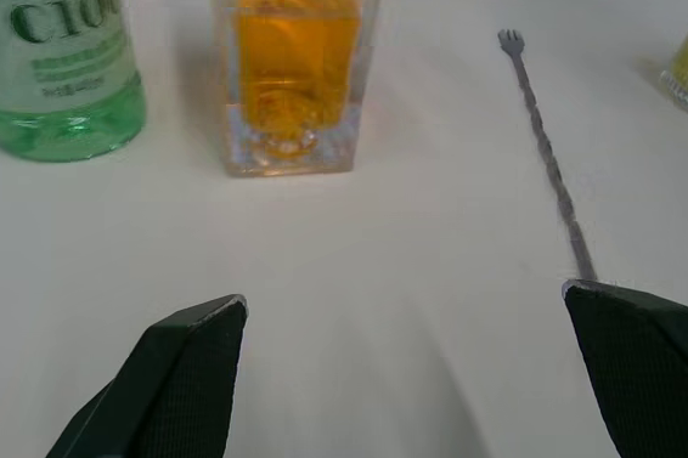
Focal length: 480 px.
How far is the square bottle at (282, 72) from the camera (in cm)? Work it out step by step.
Real size ≈ 5.4 cm
Endpoints: (221, 72), (367, 72)
Size in the image = 367 − 221 = 146 px
Depth = focal length × real size / size in the image = 480 × 5.4 / 146 = 17.8 cm
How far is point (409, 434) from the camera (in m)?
0.14
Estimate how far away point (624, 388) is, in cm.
8.0
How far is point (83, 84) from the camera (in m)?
0.17
